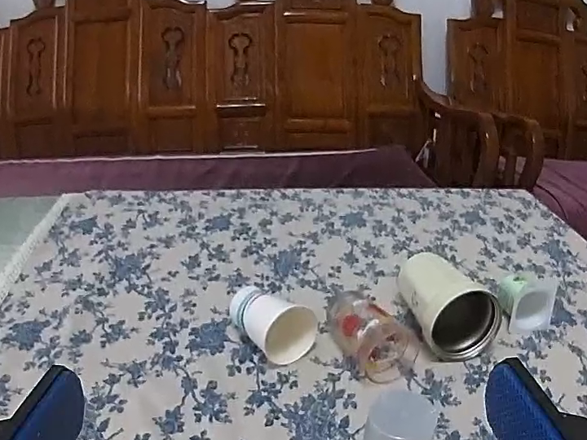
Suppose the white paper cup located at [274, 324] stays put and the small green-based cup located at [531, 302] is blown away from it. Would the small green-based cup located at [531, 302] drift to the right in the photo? Yes
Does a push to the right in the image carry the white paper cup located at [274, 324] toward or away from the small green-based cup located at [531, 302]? Toward
